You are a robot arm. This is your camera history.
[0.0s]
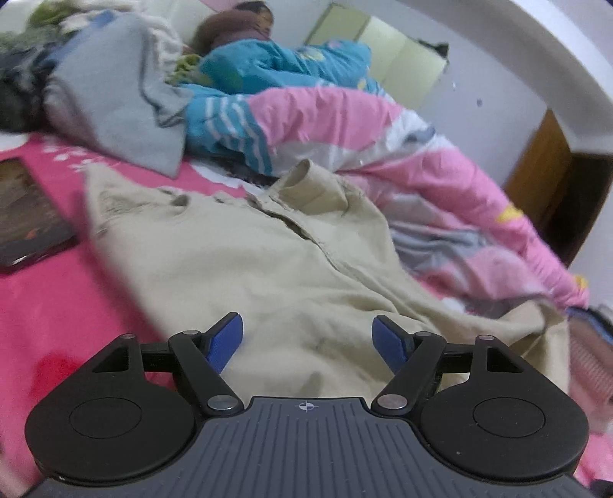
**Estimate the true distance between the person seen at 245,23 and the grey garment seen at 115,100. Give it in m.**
0.795m.

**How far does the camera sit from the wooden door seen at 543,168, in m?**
1.771m.

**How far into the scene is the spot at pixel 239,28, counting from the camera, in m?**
0.782m.

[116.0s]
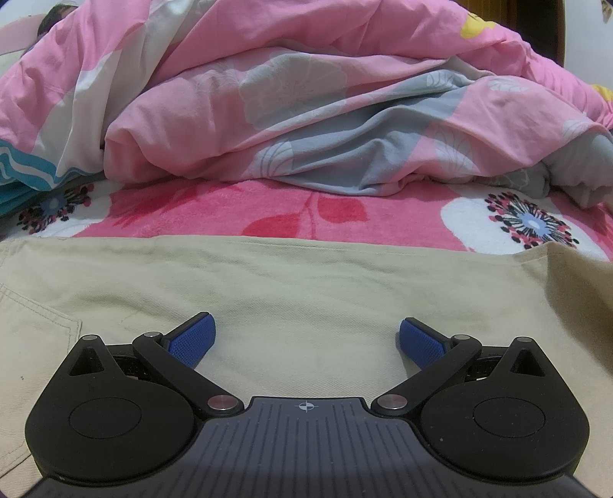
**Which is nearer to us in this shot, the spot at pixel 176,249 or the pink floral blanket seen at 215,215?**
The spot at pixel 176,249.

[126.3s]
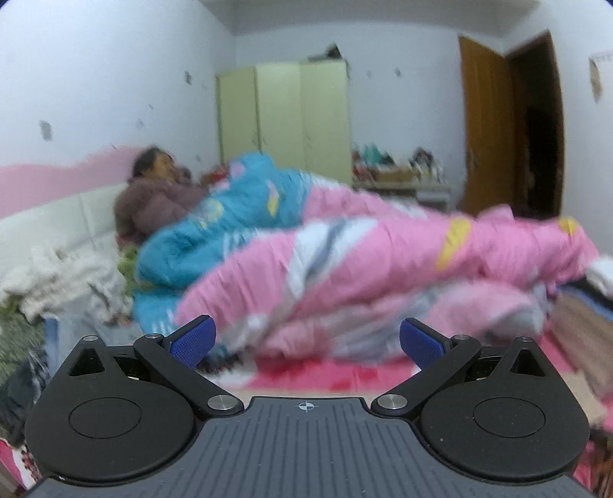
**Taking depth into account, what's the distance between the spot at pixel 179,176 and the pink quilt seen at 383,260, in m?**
1.026m.

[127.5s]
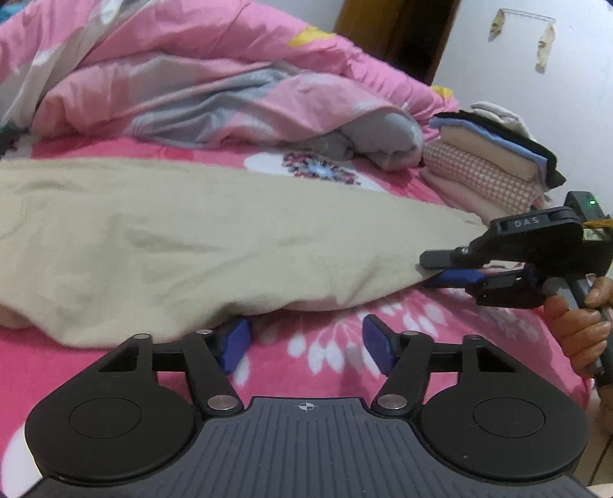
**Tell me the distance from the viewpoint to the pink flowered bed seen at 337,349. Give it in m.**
0.167m.

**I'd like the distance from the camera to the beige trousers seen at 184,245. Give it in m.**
0.187m.

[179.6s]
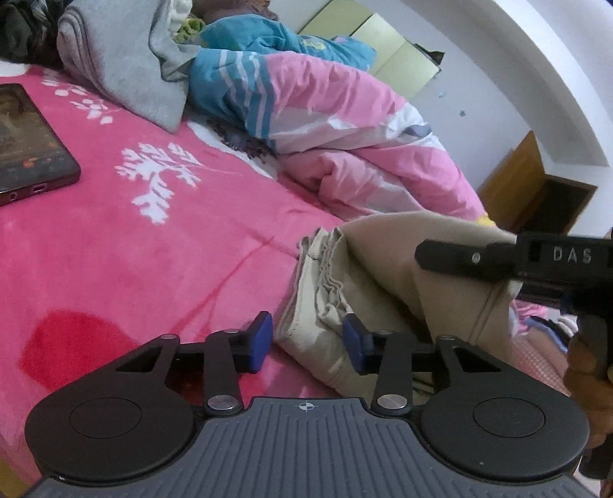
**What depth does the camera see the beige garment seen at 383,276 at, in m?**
0.204m.

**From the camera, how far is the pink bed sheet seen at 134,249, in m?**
0.135m.

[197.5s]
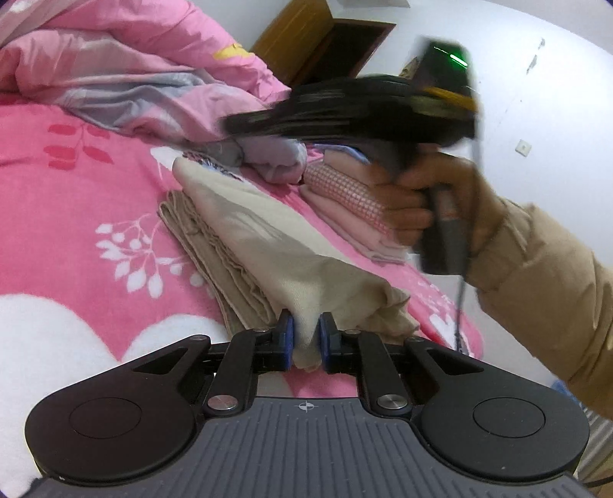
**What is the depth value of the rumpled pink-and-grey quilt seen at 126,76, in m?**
0.338m.

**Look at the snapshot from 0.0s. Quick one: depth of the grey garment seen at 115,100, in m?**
0.286m.

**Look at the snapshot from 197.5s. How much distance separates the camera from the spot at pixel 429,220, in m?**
0.190m.

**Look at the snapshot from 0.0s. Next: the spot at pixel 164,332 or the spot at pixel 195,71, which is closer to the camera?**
The spot at pixel 164,332.

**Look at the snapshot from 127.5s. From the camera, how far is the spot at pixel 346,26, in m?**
1.771m.

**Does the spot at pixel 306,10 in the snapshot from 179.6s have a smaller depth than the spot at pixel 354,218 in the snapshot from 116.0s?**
No.

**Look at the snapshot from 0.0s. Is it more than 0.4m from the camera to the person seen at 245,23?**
Yes.

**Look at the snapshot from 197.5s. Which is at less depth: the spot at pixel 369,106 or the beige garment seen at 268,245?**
The spot at pixel 369,106.

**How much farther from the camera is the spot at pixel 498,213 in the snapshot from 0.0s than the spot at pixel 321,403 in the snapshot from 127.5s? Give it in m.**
0.482m.

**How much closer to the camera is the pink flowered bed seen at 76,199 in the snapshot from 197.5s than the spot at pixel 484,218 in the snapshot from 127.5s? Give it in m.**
0.330m.

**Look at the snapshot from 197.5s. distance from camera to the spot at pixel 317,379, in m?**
0.184m.

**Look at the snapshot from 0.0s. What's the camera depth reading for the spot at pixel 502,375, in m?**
0.064m.

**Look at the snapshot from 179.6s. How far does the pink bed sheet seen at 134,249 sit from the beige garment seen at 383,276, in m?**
0.165m.

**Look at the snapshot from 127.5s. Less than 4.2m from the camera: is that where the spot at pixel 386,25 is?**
Yes.

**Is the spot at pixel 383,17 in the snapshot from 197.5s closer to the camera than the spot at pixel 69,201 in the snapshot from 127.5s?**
No.

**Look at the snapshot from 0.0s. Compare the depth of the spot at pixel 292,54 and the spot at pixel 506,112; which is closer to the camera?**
The spot at pixel 292,54.

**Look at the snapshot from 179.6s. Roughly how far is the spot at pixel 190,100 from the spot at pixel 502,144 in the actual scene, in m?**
3.005m.

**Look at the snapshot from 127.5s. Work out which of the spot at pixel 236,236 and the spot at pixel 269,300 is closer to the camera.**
The spot at pixel 269,300.

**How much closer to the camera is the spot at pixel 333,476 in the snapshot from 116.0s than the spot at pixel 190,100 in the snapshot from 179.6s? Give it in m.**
0.363m.

